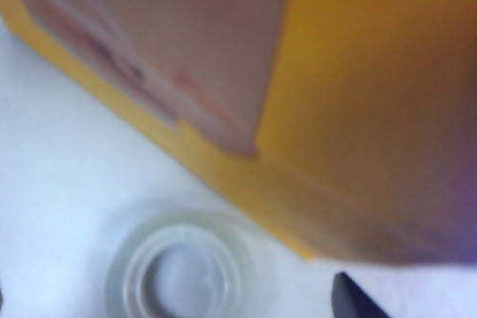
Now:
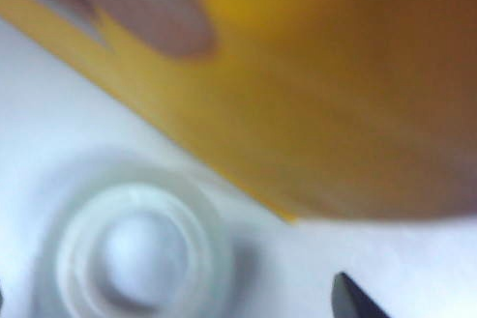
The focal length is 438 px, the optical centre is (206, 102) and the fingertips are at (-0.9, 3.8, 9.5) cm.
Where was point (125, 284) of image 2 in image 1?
[169, 303]
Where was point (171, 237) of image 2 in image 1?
[209, 267]
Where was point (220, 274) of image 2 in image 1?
[247, 298]
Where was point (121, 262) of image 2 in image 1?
[167, 285]
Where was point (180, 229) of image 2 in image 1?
[217, 261]
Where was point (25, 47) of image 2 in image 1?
[104, 117]
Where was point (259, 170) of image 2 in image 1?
[282, 219]
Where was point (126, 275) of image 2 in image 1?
[170, 296]
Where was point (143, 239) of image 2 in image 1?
[185, 267]
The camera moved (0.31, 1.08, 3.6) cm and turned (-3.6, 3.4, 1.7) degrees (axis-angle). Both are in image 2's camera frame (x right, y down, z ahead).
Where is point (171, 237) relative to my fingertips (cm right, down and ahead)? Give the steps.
Same point in image 1: (209, 267)
Lens distortion: small
With the camera's turn undone = (209, 267) rotated by (3.6, -3.4, -1.7) degrees = (188, 237)
Parallax in x = 188 - 171 = 17 px
Pixels from centre = 188 - 206 = -18 px
Depth = (focal length * move right - pixels from centre * move ahead) / parallax = (438 * 0.31 - (-18) * 3.6) / 17 = (135.78 - (-64.8)) / 17 = 200.58 / 17 = 11.8 cm
Right of the camera = (x - centre x) * depth / focal length = (171 - 206) * 11.8 / 438 = -0.9 cm
Down from the camera = (y - centre y) * depth / focal length = (237 - 102) * 11.8 / 438 = 3.6 cm
From the fingertips = (right, down, depth) - fingertips = (-0.9, 3.6, 11.8) - (-0.9, 3.8, 9.5) = (0.0, -0.2, 2.3) cm
Between the fingers? no
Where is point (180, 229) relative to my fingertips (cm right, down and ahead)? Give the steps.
Same point in image 1: (217, 261)
Lens distortion: small
With the camera's turn undone = (217, 261) rotated by (3.6, -3.4, -1.7) degrees = (195, 230)
Parallax in x = 195 - 180 = 15 px
Pixels from centre = 195 - 206 = -11 px
Depth = (focal length * move right - pixels from centre * move ahead) / parallax = (438 * 0.31 - (-11) * 3.6) / 15 = (135.78 - (-39.6)) / 15 = 175.38 / 15 = 11.7 cm
Right of the camera = (x - centre x) * depth / focal length = (180 - 206) * 11.7 / 438 = -0.7 cm
Down from the camera = (y - centre y) * depth / focal length = (229 - 102) * 11.7 / 438 = 3.4 cm
From the fingertips = (right, down, depth) - fingertips = (-0.7, 3.4, 11.7) - (-0.9, 3.8, 9.5) = (0.2, -0.4, 2.2) cm
Between the fingers? no
